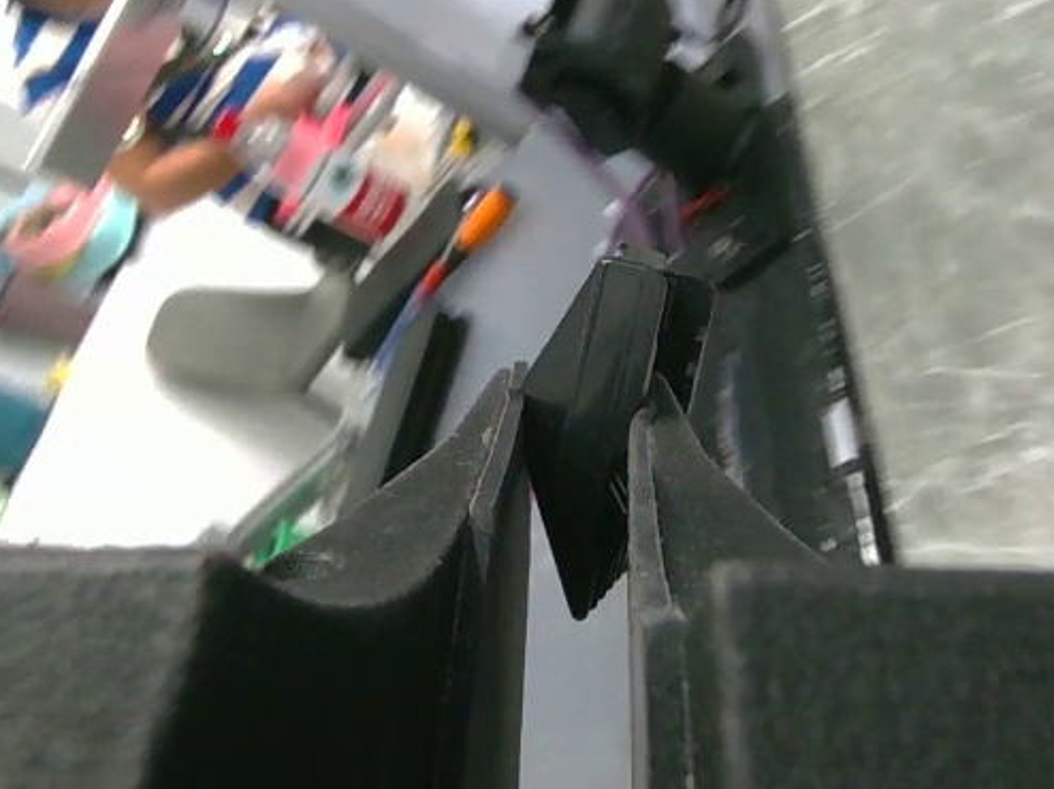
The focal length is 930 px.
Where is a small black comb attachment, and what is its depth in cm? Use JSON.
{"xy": [607, 406], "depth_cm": 12.3}
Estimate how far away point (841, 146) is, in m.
0.490
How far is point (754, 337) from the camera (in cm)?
47.0
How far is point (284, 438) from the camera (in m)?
2.817
